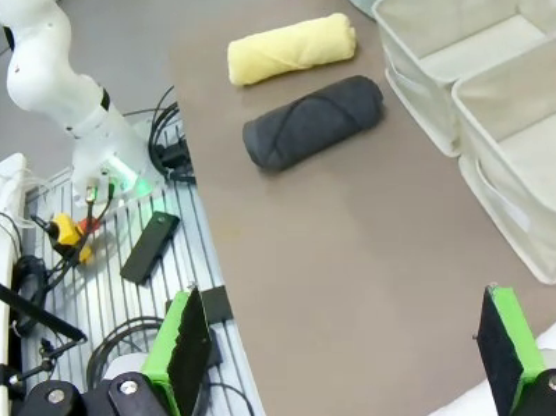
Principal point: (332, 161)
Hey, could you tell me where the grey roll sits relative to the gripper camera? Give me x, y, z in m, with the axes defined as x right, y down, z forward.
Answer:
(-0.014, -0.065, 0.713)
